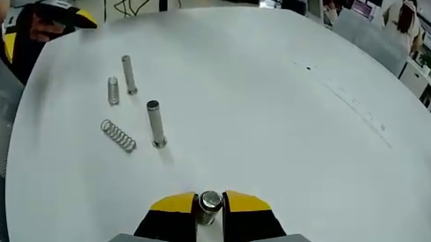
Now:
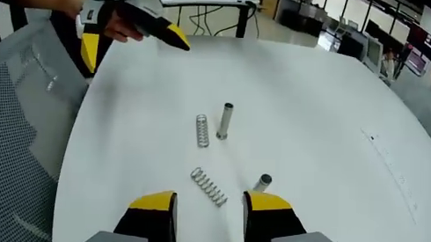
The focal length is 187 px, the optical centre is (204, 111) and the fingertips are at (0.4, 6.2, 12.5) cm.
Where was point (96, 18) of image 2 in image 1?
[15, 21]
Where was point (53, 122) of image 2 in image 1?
out of view
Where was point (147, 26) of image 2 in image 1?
[63, 19]
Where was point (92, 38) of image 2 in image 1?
[10, 36]
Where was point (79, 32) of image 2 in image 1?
[3, 36]
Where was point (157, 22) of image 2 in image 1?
[68, 12]
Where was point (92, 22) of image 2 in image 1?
[12, 25]
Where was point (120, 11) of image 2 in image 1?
[38, 13]
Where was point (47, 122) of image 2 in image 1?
out of view
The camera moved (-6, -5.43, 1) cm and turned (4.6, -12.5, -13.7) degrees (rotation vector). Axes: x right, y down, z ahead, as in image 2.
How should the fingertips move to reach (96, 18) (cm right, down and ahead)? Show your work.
In image 1: (15, 21)
Lens distortion: too large to triangulate
Depth by eye ≈ 18.5 cm
Right of the camera ≈ -13.5 cm
Down from the camera ≈ -11.7 cm
From the fingertips = (right, down, depth) − fingertips = (-13.5, -11.7, 18.5) − (0.4, 6.2, 12.5) = (-13.9, -17.9, 6.0) cm
If I closed now, would that point be between the fingertips? no
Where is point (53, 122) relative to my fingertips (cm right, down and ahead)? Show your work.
In image 1: out of view, so can't triangulate
Depth by eye ≈ 21.9 cm
Right of the camera ≈ -23.3 cm
Down from the camera ≈ 1.7 cm
From the fingertips = (right, down, depth) − fingertips = (-23.3, 1.7, 21.9) − (0.4, 6.2, 12.5) = (-23.7, -4.5, 9.4) cm
If I closed now, would that point be between the fingertips? no
